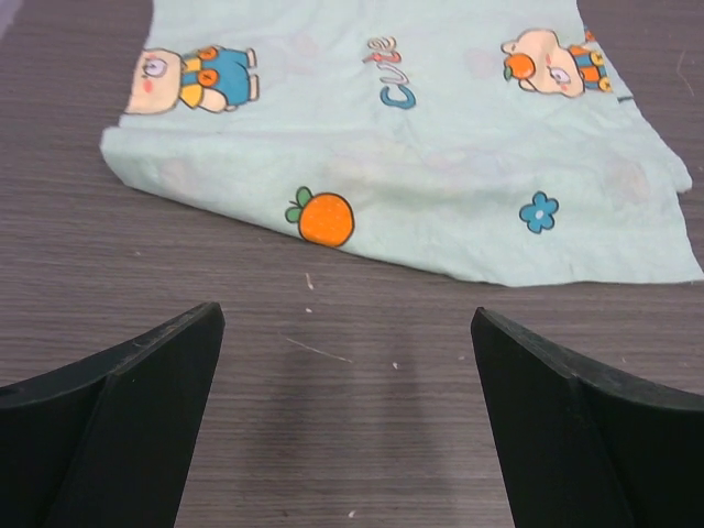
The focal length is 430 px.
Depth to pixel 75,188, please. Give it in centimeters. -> 26.8 cm
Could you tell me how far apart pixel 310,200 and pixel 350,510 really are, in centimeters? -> 16.3 cm
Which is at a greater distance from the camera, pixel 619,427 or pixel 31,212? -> Pixel 31,212
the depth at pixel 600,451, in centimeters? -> 7.4 cm
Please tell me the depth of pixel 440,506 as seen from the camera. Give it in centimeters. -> 19.9 cm
